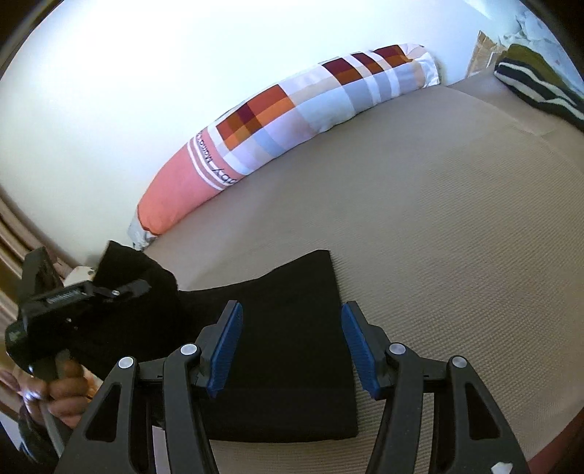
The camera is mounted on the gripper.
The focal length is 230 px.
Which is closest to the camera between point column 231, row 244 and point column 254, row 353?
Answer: point column 254, row 353
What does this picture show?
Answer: It shows a black garment on a grey bed-like surface, with robot grippers at the edges of the view.
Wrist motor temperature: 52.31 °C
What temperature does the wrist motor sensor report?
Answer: 52.31 °C
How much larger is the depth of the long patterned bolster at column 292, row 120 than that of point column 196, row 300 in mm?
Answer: 85
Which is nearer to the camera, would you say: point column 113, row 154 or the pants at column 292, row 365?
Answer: pants at column 292, row 365
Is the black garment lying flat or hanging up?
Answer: It is mostly lying flat.
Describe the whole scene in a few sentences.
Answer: A wide grey fabric surface, like a bed, sits against a pale wall, with a black garment lying on it. A long patterned cushion runs along the wall side, and a dark striped item rests in the far right corner. Black robot gripper parts reach in from the left and bottom edges.
